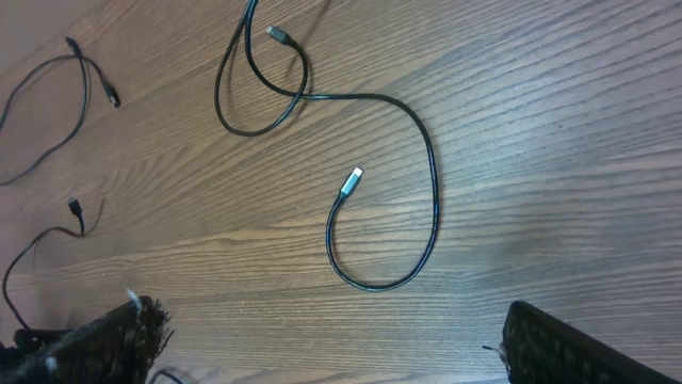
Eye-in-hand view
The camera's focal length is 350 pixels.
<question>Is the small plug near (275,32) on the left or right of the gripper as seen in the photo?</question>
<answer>Easy: left.</answer>
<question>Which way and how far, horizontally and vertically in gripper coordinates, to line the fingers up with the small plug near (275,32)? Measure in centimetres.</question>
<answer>Move the gripper 6.9 cm to the left and 7.2 cm up.</answer>
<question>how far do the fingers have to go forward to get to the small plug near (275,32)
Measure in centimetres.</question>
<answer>I'd say 33.1 cm.</answer>
